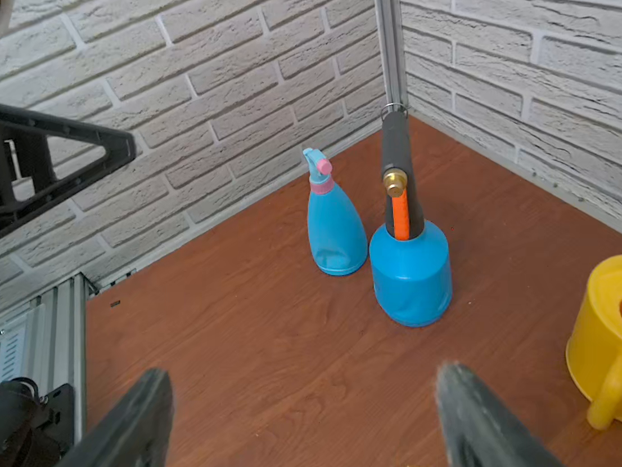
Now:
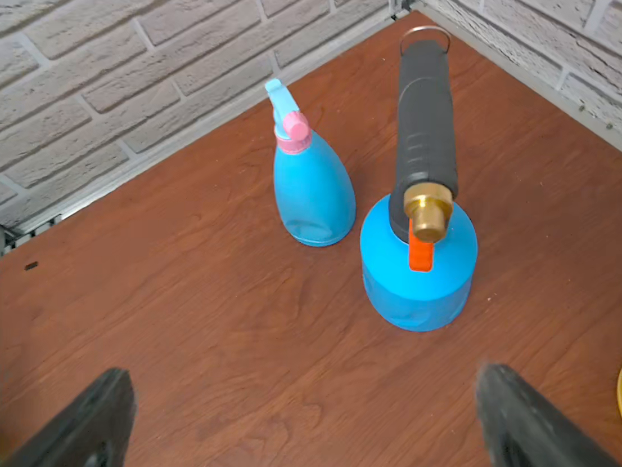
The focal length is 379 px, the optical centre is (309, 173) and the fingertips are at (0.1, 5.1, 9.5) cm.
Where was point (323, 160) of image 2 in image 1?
[342, 203]
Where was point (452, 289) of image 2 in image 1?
[433, 272]
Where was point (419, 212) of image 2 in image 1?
[391, 182]
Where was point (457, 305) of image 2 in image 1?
[442, 297]
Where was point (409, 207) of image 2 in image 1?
[387, 182]
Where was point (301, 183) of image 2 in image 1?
[327, 218]
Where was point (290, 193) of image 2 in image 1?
[319, 227]
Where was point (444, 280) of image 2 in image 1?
[426, 266]
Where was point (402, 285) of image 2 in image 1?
[399, 272]
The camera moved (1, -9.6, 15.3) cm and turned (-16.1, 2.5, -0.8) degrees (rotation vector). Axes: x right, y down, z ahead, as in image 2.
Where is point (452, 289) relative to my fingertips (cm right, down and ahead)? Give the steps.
Same point in image 1: (433, 272)
Lens distortion: small
With the camera's turn undone = (433, 272) rotated by (16.1, -2.5, 0.8) degrees = (411, 164)
Parallax in y = 164 - 289 = -125 px
Pixels from centre = 164 - 173 = -9 px
Depth = (focal length * move down - pixels from centre * move ahead) / parallax = (379 * (-9.6) - (-9) * 15.3) / (-125) = (-3638.4 - (-137.7)) / (-125) = -3500.7 / (-125) = 28.0 cm
Right of the camera ~ 10.6 cm
Down from the camera ~ 8.0 cm
Offset = (right, down, depth) - fingertips = (10.6, 8.0, 28.0) - (0.1, 5.1, 9.5) = (10.5, 2.9, 18.5) cm
Is that point where the fingertips would close? no
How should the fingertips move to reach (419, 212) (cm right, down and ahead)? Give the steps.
Same point in image 1: (391, 182)
Lens distortion: small
With the camera's turn undone = (391, 182) rotated by (16.1, -2.5, 0.8) degrees = (377, 75)
Parallax in y = 75 - 212 = -137 px
Pixels from centre = 75 - 173 = -98 px
Depth = (focal length * move down - pixels from centre * move ahead) / parallax = (379 * (-9.6) - (-98) * 15.3) / (-137) = (-3638.4 - (-1499.4)) / (-137) = -2139 / (-137) = 15.6 cm
Right of the camera = (x - centre x) * depth / focal length = (419 - 309) * 15.6 / 379 = 4.5 cm
Down from the camera = (y - centre y) * depth / focal length = (212 - 173) * 15.6 / 379 = 1.6 cm
Offset = (right, down, depth) - fingertips = (4.5, 1.6, 15.6) - (0.1, 5.1, 9.5) = (4.4, -3.5, 6.1) cm
Is that point where the fingertips would close? no
